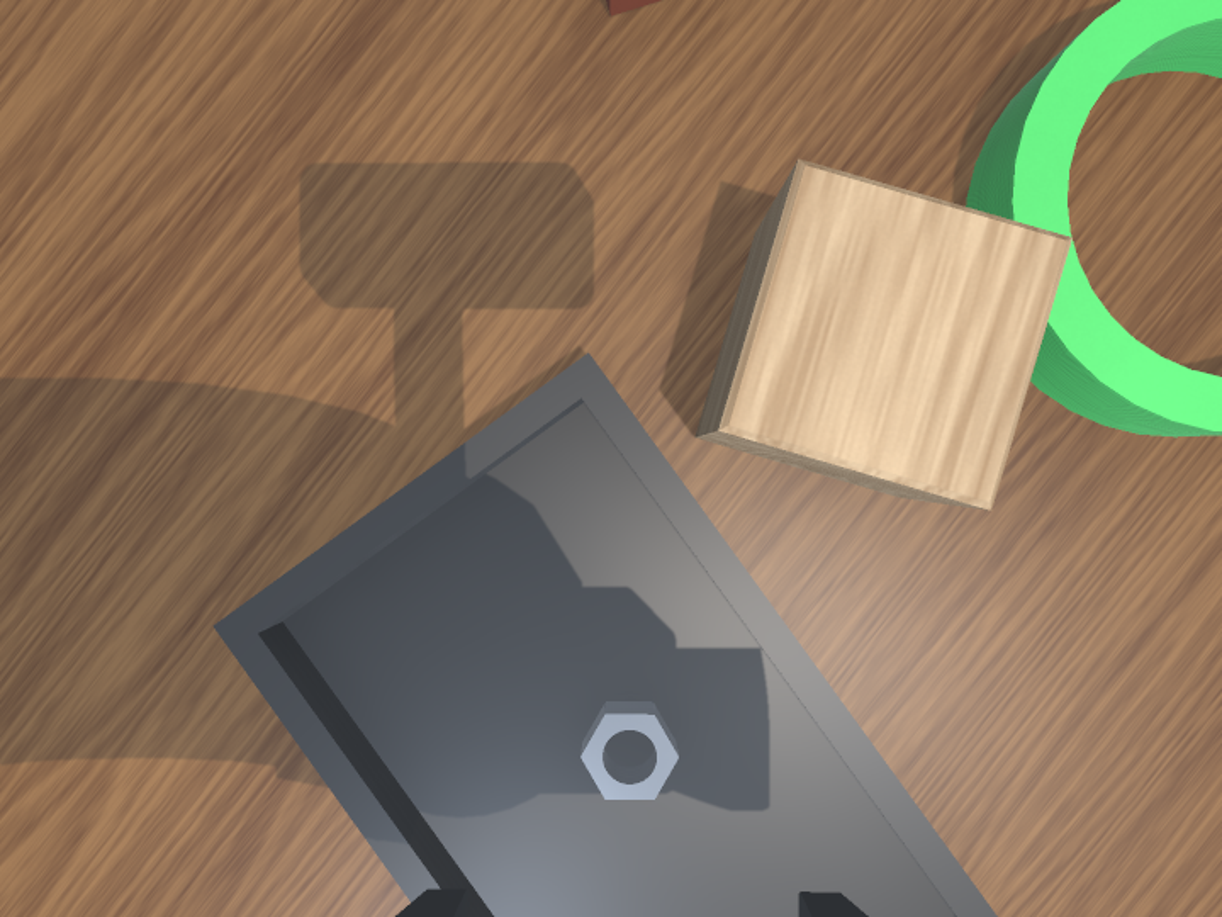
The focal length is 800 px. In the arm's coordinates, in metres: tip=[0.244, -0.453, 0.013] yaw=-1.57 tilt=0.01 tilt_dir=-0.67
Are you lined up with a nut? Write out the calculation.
Nut: at (633, 776)
Going straight down, the gripper lands at: (630, 816)
Gap right in the image ≈ 0.001 m
Gap up in the image ≈ 0.012 m
Image right, in the arm's axes = (cos(yaw), sin(yaw)) = (cos(-1.57), sin(-1.57)) = (0.001, -1.000)
Image up, in the arm's axes = (-sin(yaw), cos(yaw)) = (1.000, 0.001)
Move = gap right × image right + gap up × image up = 0.001 × (0.001, -1.000) + 0.012 × (1.000, 0.001) = (0.012, -0.001) m
New position = tip + move = (0.244, -0.453) + (0.012, -0.001) = (0.256, -0.454) m
Length of the move = √(0.012² + (-0.001)²) = 0.012 m
Lined up (within 0.02 m)? 0.012 < 0.02, so yes
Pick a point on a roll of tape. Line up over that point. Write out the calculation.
Roll of tape: at (1036, 194)
Going straight down, the gripper lands at: (630, 816)
Gap right in the image ≈ 0.085 m
Gap up in the image ≈ 0.140 m
Image right, in the arm's axes = (cos(yaw), sin(yaw)) = (cos(-1.57), sin(-1.57)) = (0.001, -1.000)
Image up, in the arm's axes = (-sin(yaw), cos(yaw)) = (1.000, 0.001)
Move = gap right × image right + gap up × image up = 0.085 × (0.001, -1.000) + 0.140 × (1.000, 0.001) = (0.140, -0.085) m
New position = tip + move = (0.244, -0.453) + (0.140, -0.085) = (0.384, -0.538) m
Length of the move = √(0.140² + (-0.085)²) = 0.164 m
Lined up to begin with (within 0.02 m)? 0.164 ≥ 0.02, so no
